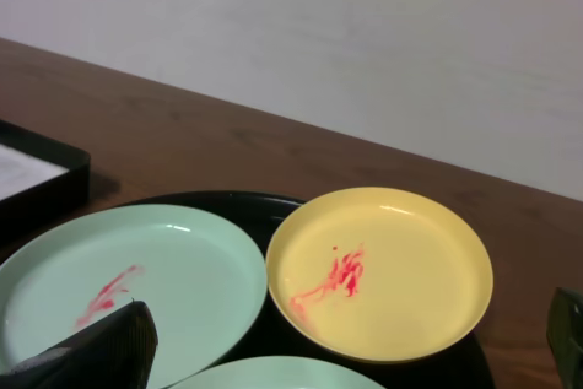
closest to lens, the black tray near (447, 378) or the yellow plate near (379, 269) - The black tray.
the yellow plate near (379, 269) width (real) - 18.1 centimeters.
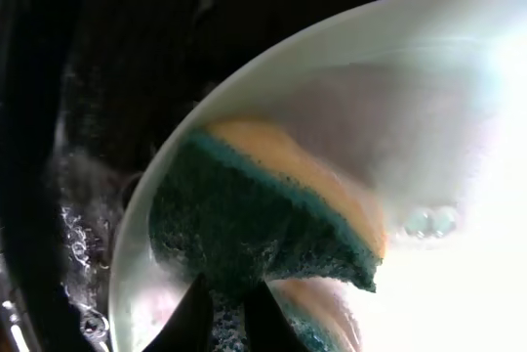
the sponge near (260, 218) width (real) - 4.7 centimeters.
